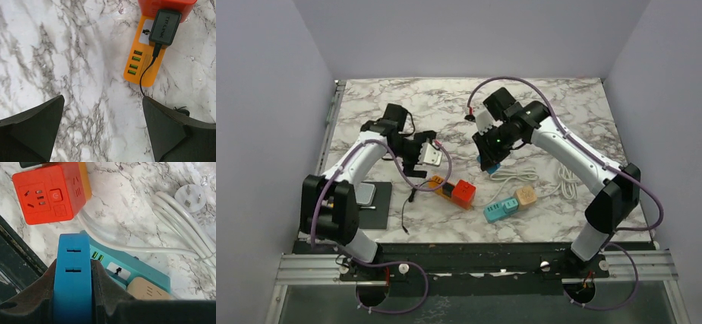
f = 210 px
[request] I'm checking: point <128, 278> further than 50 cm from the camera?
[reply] No.
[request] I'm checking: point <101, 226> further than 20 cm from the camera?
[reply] Yes.
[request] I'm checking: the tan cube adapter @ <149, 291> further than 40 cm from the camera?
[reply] No.
